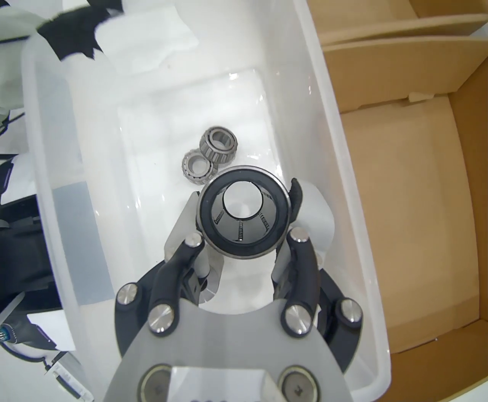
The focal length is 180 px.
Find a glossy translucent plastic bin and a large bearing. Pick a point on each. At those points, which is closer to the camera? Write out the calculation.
Glossy translucent plastic bin: pixel (112, 125), depth: about 20.2 cm
Large bearing: pixel (219, 141), depth: about 18.2 cm
Comparison: 18.2 < 20.2
Answer: large bearing
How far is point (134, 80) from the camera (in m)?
0.18
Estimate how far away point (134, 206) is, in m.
0.20
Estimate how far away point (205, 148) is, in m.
0.17
